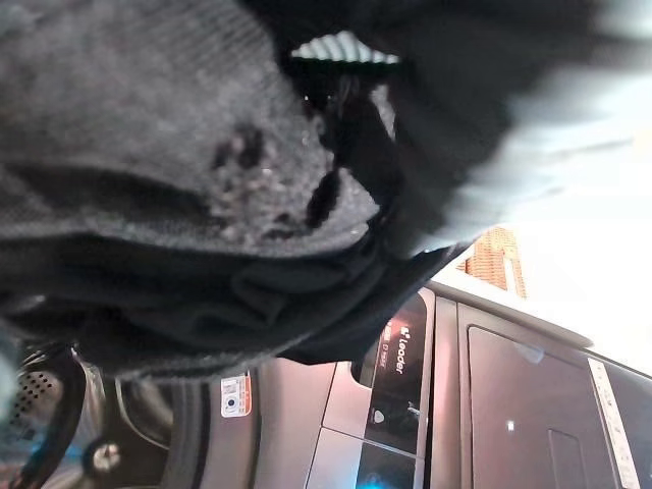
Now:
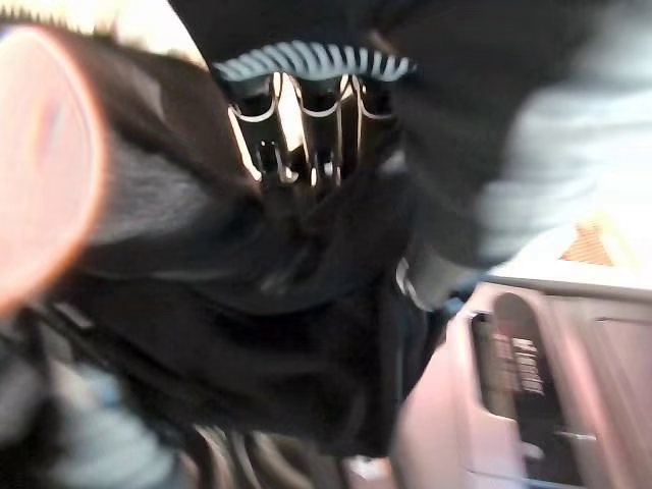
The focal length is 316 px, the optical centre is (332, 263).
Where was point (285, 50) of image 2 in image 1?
moved
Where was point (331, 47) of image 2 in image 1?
moved
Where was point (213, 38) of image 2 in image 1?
on the gripper
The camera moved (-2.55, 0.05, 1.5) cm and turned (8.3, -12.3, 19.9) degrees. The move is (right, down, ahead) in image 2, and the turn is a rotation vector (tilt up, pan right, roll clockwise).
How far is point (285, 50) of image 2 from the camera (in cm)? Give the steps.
Match in image 1: it moved, so can't triangulate
Depth ≈ 6.5 cm
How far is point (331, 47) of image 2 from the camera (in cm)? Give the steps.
Match in image 1: it moved, so can't triangulate
Depth ≈ 6.2 cm
